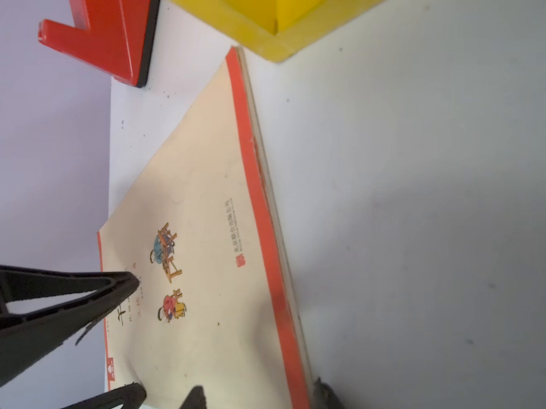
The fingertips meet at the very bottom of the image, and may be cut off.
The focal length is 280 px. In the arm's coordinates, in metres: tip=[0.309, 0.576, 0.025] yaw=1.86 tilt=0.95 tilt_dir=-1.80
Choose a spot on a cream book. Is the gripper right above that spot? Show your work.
Cream book: pixel (207, 325)
Spot straight below the gripper: (293, 384)
Offset right in the image ~ -0.061 m
Offset up in the image ~ 0.007 m
Image right, in the arm's axes = (cos(yaw), sin(yaw)) = (cos(1.86), sin(1.86)) = (-0.285, 0.958)
Image up, in the arm's axes = (-sin(yaw), cos(yaw)) = (-0.958, -0.285)
Move = offset right * image right + offset up * image up = -0.061 * (-0.285, 0.958) + 0.007 * (-0.958, -0.285) = (0.011, -0.060) m
New position = tip + move = (0.309, 0.576) + (0.011, -0.060) = (0.320, 0.516) m
Length of the move = sqrt(0.011**2 + (-0.060)**2) = 0.061 m
Lined up (within 0.02 m)? 0.061 >= 0.02, so no
